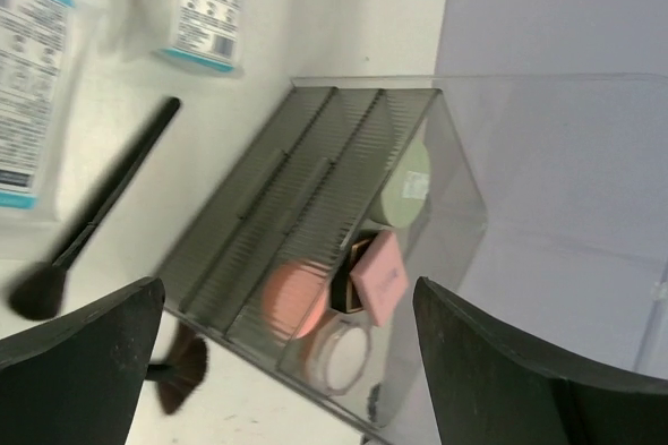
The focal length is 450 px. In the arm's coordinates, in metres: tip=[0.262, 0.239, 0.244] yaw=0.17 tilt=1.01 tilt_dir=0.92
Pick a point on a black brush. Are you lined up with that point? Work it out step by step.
Black brush: at (181, 373)
Where the gripper would land if it went straight down: (47, 208)
Offset right in the image ≈ 0.097 m
Offset up in the image ≈ -0.171 m
Image right, in the arm's axes = (cos(yaw), sin(yaw)) = (cos(0.17), sin(0.17)) = (0.986, 0.169)
Image up, in the arm's axes = (-sin(yaw), cos(yaw)) = (-0.169, 0.986)
Move = offset right · image right + offset up · image up = 0.097 · (0.986, 0.169) + (-0.171) · (-0.169, 0.986) = (0.125, -0.152) m
New position = tip + move = (0.262, 0.239) + (0.125, -0.152) = (0.387, 0.087) m
Distance to move = √(0.125² + (-0.152)²) = 0.197 m
Lined up (within 0.02 m)? 0.197 ≥ 0.02, so no
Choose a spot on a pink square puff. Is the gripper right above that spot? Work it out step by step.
Pink square puff: at (379, 276)
Where the gripper would land if it went straight down: (47, 208)
Offset right in the image ≈ 0.198 m
Offset up in the image ≈ -0.070 m
Image right, in the arm's axes = (cos(yaw), sin(yaw)) = (cos(0.17), sin(0.17)) = (0.986, 0.169)
Image up, in the arm's axes = (-sin(yaw), cos(yaw)) = (-0.169, 0.986)
Move = offset right · image right + offset up · image up = 0.198 · (0.986, 0.169) + (-0.070) · (-0.169, 0.986) = (0.207, -0.036) m
New position = tip + move = (0.262, 0.239) + (0.207, -0.036) = (0.469, 0.203) m
Distance to move = √(0.207² + (-0.036)²) = 0.210 m
Lined up (within 0.02 m)? 0.210 ≥ 0.02, so no
